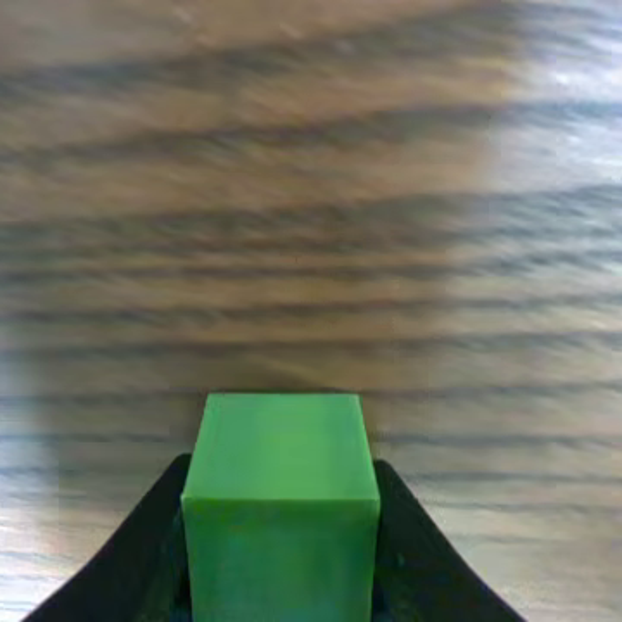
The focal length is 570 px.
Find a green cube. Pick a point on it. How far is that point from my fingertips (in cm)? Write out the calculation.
Where the fingertips would meet: at (279, 490), depth: about 9.9 cm
Green cube: at (282, 495), depth: about 7.4 cm
Forward = object depth - fingertip depth = 7.4 - 9.9 = -2.5 cm
Right of the fingertips: about 0.0 cm
Down from the fingertips: about -0.7 cm
Distance = sqrt(forward^2 + right^2 + down^2) = sqrt((-2.5)^2 + 0.0^2 + (-0.7)^2) = 2.6 cm
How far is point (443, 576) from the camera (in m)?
0.067
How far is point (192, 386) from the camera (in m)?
0.097
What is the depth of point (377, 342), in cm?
9.2
